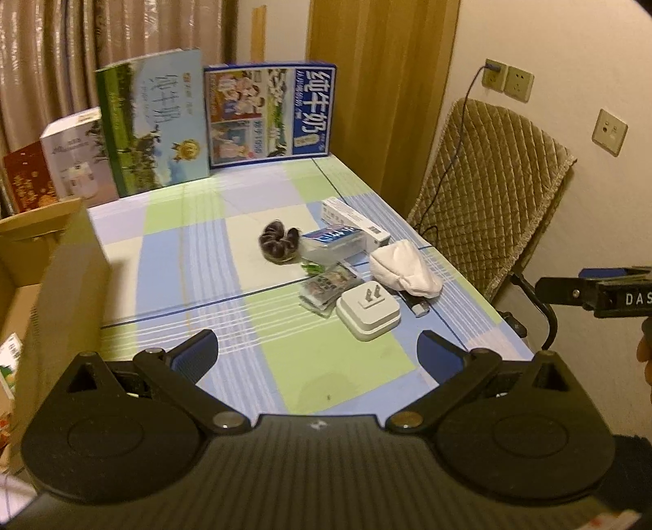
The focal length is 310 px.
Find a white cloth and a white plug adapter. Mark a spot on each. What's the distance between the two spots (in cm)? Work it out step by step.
White cloth: pixel (397, 266), depth ≈ 38.2 cm
White plug adapter: pixel (370, 312), depth ≈ 34.4 cm
Difference across the image ≈ 6.6 cm
Depth difference = 38.2 - 34.4 = 3.8 cm
Distance = √(difference across the image² + depth difference²) = √(6.6² + 3.8²) = 7.6 cm
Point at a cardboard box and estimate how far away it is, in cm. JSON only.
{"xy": [64, 324], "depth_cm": 21.7}
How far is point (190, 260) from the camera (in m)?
0.419
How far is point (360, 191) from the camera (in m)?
0.605
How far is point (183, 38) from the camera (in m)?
1.038
